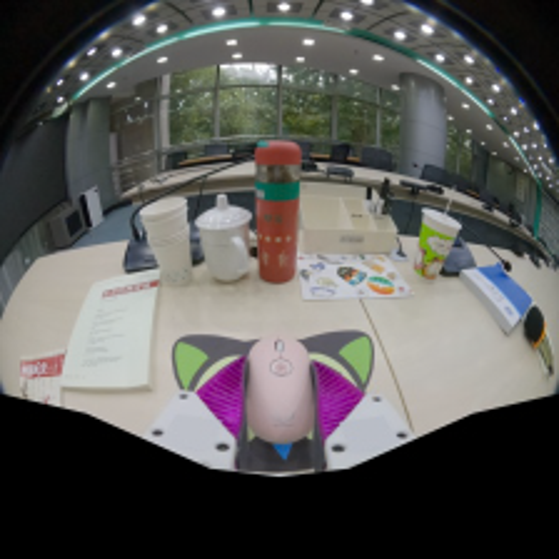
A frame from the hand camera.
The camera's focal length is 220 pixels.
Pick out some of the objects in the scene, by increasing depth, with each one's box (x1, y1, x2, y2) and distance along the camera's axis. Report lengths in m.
pink computer mouse: [245, 334, 314, 444], 0.120 m
white paper booklet: [62, 270, 160, 389], 0.222 m
red thermos bottle: [255, 140, 302, 282], 0.260 m
white paper cup: [142, 207, 187, 240], 0.286 m
white lidded mug: [195, 195, 252, 282], 0.296 m
white paper cup: [414, 210, 462, 280], 0.311 m
white paper cup: [150, 232, 192, 287], 0.328 m
sticker sheet: [297, 255, 412, 299], 0.384 m
beige storage box: [299, 195, 397, 255], 0.462 m

